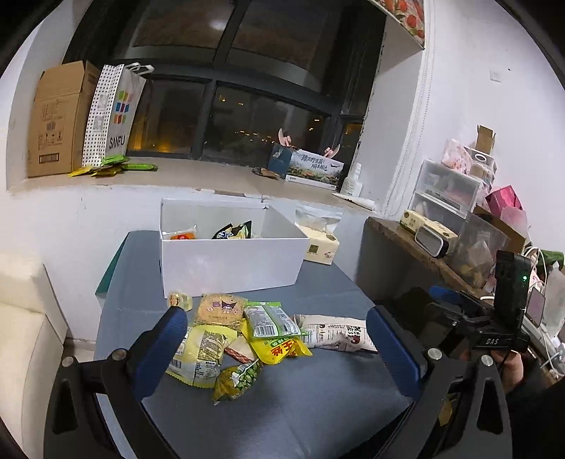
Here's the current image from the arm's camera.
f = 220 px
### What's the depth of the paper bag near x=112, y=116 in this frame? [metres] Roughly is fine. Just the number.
0.51

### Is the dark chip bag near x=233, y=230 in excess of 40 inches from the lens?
no

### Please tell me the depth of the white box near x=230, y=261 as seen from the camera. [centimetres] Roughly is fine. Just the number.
37

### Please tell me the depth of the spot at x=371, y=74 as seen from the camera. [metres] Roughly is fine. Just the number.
0.86

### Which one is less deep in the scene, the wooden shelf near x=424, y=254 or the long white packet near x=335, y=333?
long white packet

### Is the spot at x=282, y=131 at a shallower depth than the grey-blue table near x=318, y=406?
no

